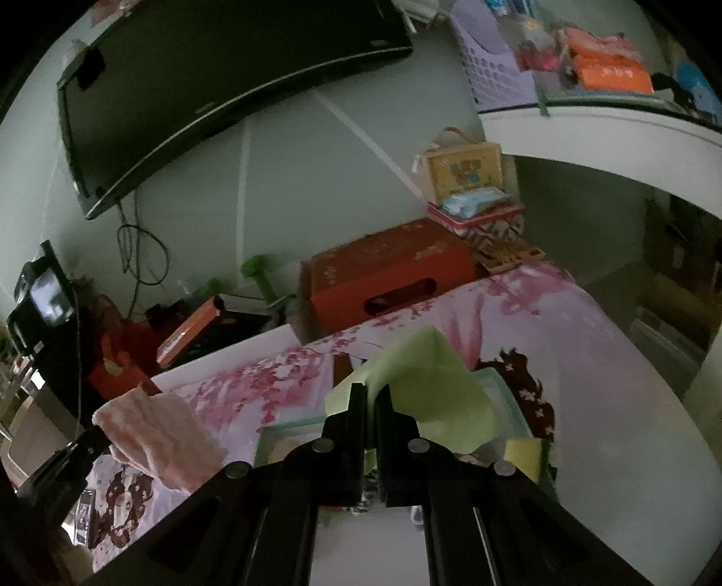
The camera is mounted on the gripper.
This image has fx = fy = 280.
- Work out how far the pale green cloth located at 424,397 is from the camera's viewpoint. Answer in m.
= 0.136
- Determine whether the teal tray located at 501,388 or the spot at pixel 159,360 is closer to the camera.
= teal tray located at 501,388
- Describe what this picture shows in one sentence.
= A dark gripper reaches over a table with a pink floral cover, where a pale green cloth lies over a tray and a pink cloth sits to the left, with red boxes behind and a large black TV on the wall above.
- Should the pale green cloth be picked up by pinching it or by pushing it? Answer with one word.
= Pinching
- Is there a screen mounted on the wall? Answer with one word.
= Yes
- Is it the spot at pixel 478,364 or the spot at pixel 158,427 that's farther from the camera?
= spot at pixel 478,364
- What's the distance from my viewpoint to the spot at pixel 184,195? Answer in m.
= 0.590
